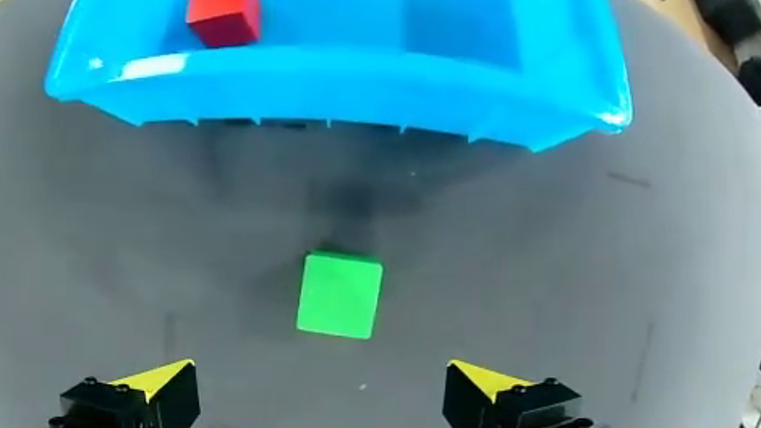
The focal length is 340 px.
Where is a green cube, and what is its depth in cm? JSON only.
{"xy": [339, 282], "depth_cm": 12.9}
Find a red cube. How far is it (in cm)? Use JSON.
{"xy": [224, 12], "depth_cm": 12.4}
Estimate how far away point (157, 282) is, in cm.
16.2
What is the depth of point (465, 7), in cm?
14.7
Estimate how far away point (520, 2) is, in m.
0.136
